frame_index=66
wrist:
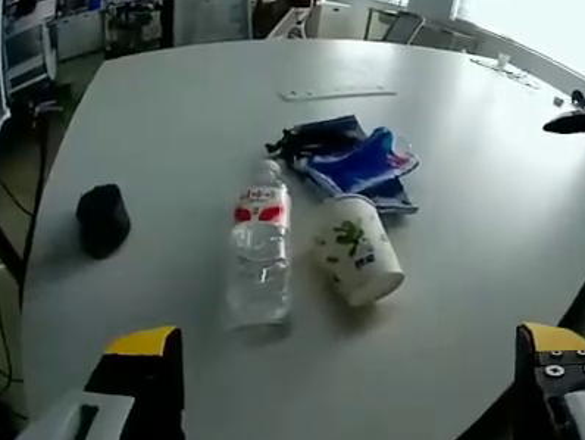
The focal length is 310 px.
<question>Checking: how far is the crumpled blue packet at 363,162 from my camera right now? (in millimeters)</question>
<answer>372</answer>
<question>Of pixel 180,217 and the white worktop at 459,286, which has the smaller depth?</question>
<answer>white worktop at 459,286</answer>
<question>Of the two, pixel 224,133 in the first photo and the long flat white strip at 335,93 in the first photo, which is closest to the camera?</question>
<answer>pixel 224,133 in the first photo</answer>
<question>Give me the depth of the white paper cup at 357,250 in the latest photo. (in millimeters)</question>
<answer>238</answer>
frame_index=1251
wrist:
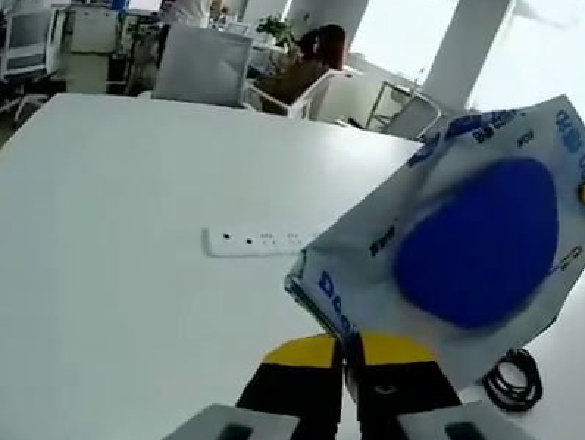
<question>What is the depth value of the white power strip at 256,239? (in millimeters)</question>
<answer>447</answer>
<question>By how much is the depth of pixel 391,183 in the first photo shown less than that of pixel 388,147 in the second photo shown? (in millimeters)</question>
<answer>648</answer>
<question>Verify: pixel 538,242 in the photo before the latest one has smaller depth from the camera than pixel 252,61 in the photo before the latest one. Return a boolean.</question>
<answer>true</answer>
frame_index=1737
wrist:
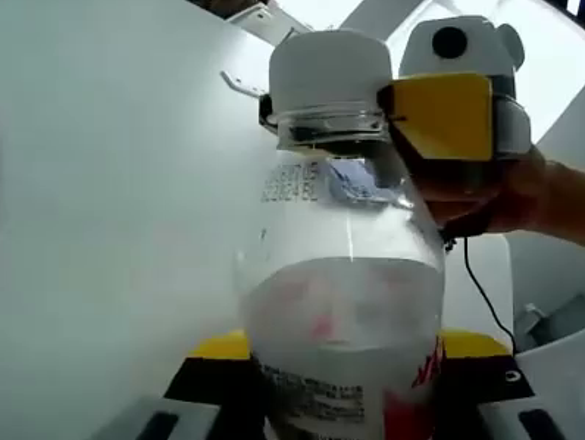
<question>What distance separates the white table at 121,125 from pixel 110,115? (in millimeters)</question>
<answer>15</answer>
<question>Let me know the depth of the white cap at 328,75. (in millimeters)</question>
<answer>77</answer>
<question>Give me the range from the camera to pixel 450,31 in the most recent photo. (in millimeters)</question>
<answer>144</answer>
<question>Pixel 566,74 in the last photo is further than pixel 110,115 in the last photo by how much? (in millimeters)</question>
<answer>1394</answer>
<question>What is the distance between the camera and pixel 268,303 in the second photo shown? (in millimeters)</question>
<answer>357</answer>
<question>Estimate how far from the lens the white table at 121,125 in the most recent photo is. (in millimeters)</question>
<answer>215</answer>
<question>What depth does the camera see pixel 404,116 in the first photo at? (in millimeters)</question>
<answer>564</answer>
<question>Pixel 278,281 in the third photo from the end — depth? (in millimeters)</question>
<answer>237</answer>
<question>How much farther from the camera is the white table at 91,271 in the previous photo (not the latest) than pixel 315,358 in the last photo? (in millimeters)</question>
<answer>240</answer>
